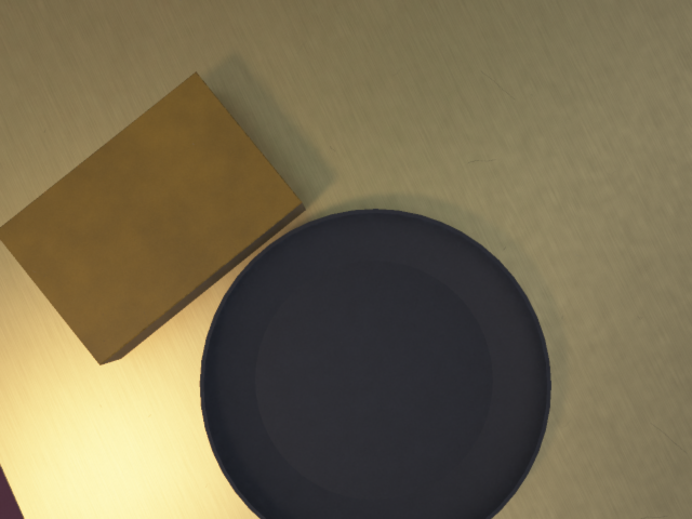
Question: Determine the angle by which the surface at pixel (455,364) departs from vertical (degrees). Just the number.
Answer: 90

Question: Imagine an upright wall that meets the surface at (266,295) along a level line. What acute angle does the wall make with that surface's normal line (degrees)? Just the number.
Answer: 22

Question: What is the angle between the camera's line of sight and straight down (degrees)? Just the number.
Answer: 2

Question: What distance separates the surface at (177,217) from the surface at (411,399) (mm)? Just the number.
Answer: 232

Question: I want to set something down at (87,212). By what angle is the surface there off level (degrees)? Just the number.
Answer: 0

